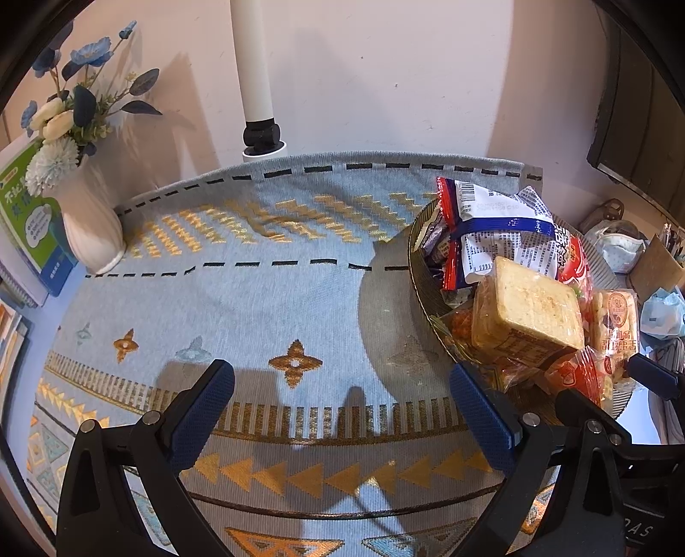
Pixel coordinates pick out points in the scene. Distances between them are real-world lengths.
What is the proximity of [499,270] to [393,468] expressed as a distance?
15.5 cm

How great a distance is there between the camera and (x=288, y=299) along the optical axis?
236mm

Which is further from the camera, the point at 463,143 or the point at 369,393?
the point at 463,143

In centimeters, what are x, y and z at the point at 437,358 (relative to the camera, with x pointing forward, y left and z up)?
(21.2, -8.4, -6.4)

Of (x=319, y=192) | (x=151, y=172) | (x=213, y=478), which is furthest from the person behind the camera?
(x=151, y=172)

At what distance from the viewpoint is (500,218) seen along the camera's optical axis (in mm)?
154

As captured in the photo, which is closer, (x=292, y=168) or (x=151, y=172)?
(x=292, y=168)

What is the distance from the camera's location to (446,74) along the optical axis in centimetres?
21.5

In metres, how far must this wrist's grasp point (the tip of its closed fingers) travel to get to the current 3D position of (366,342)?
0.10

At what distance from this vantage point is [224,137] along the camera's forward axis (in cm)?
28.2

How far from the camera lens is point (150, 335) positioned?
0.23 meters

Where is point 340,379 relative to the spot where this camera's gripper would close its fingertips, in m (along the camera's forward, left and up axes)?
(0.073, 0.000, -0.041)

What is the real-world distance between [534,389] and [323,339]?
0.20 metres

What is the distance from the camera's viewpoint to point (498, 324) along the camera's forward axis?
123mm

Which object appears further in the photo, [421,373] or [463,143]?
[463,143]

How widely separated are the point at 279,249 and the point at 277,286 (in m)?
0.05

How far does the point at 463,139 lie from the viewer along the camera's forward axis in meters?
0.28

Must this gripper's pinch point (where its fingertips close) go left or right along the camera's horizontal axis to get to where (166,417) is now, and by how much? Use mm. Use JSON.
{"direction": "left", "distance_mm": 53}

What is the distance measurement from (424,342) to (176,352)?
0.23m

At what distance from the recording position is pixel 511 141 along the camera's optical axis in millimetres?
265

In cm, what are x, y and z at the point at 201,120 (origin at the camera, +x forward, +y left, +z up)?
(25.9, 18.1, 21.4)

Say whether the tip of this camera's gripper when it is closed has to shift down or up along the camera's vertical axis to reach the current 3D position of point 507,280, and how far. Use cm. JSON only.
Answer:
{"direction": "up", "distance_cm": 3.7}

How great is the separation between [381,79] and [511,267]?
0.806 feet

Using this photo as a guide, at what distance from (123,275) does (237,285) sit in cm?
21.4

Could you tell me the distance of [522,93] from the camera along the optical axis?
20.8cm

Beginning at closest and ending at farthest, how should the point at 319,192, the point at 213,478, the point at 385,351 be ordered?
the point at 213,478, the point at 385,351, the point at 319,192

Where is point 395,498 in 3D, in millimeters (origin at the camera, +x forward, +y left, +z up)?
(139, -39, -152)
